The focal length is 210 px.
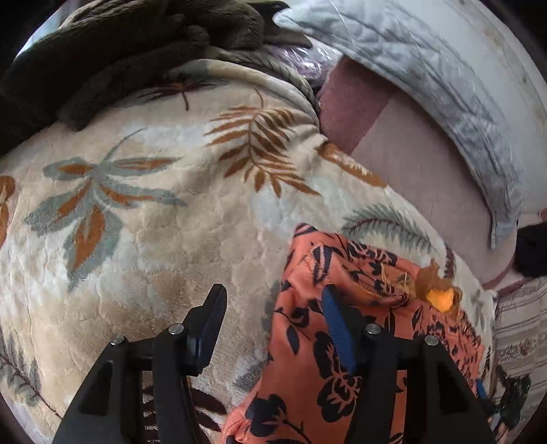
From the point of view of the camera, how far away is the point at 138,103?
18.2 centimetres

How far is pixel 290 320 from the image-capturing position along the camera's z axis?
0.134 meters

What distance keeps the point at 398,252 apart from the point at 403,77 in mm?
244

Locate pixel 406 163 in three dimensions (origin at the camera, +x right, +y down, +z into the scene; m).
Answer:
(0.242, -0.129, 0.309)

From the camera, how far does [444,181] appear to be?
0.291 m

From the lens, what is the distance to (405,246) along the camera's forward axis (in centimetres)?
26.2

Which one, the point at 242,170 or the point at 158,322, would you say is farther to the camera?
the point at 242,170

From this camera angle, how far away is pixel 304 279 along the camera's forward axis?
0.150m

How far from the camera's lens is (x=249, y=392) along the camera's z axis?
0.122 metres

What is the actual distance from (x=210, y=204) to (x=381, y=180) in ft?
0.984

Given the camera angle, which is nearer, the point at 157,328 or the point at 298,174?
the point at 157,328

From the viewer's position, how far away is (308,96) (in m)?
0.301

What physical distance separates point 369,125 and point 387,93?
0.228 feet

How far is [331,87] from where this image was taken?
0.974 feet

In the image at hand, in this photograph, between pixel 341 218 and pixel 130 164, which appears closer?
pixel 130 164

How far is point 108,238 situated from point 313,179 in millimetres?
219

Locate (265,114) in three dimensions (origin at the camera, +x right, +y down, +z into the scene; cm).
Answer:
(-0.9, -15.1, 23.4)

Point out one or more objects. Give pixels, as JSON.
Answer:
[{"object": "dark brown fleece throw", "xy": [120, 45]}, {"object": "grey quilted pillow", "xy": [443, 99]}]
